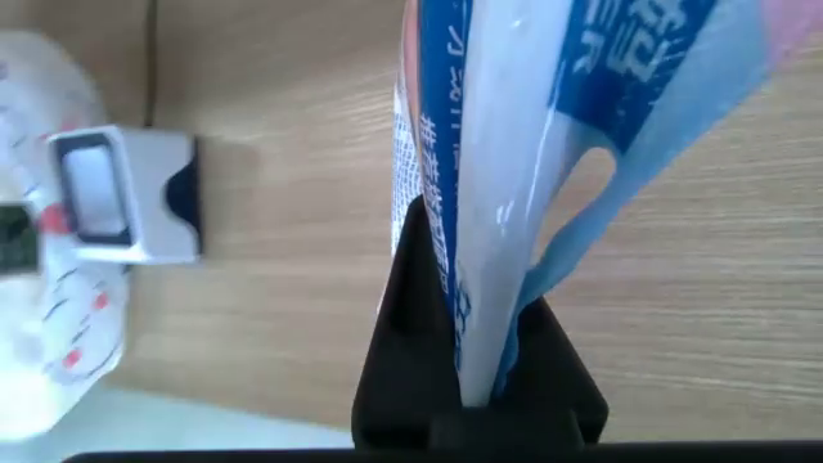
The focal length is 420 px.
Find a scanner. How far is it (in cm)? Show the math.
Position in the image: (122, 194)
Endpoints: (121, 127), (128, 263)
Size in pixels = sqrt((128 - 121)**2 + (263 - 127)**2) = 136 px
Physical size ~ 10.6 cm
Distance from the camera = focal length * physical size / size in pixels = 420 * 10.6 / 136 = 32.7 cm
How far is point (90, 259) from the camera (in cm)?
35.4
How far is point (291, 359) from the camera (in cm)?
34.0
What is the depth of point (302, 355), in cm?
33.5
